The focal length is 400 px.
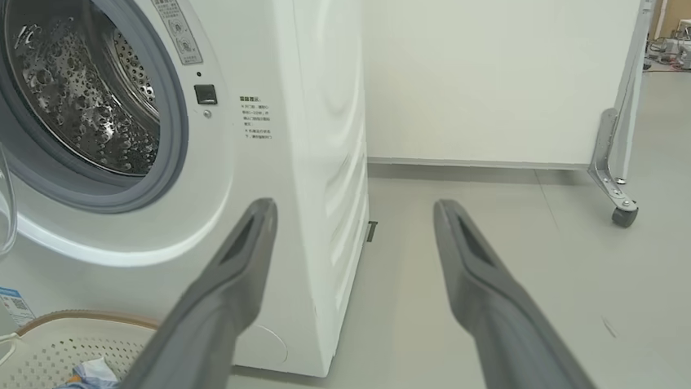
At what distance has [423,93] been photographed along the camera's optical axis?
1013mm

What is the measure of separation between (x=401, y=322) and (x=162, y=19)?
596 mm

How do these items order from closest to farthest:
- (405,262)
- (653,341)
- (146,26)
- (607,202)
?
1. (146,26)
2. (653,341)
3. (405,262)
4. (607,202)

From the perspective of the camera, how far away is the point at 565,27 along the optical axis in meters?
0.885

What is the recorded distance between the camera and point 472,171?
47.96 inches

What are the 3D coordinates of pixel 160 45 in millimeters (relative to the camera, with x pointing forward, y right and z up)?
(402, -189, 152)

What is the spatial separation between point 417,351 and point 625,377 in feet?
1.044

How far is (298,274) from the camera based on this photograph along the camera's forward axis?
0.494m

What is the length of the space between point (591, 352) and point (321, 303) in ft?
1.495

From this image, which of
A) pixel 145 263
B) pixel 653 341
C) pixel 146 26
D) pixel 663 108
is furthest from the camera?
pixel 663 108

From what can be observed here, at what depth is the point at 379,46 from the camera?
973 millimetres

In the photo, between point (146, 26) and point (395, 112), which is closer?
point (146, 26)

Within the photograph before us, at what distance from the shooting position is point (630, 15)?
0.851 metres

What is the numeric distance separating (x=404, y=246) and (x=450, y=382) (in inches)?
13.78

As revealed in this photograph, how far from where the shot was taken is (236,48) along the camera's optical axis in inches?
14.63

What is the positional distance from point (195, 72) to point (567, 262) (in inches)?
31.59

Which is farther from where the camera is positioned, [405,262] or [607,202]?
[607,202]

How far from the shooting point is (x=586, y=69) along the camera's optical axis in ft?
3.026

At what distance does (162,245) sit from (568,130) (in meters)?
0.958

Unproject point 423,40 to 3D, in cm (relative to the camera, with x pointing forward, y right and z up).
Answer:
(95.0, 18.0, 36.5)

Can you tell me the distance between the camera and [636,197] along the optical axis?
1033mm

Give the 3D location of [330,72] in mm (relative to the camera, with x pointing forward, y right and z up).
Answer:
(550, -22, 168)

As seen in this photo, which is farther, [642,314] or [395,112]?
[395,112]
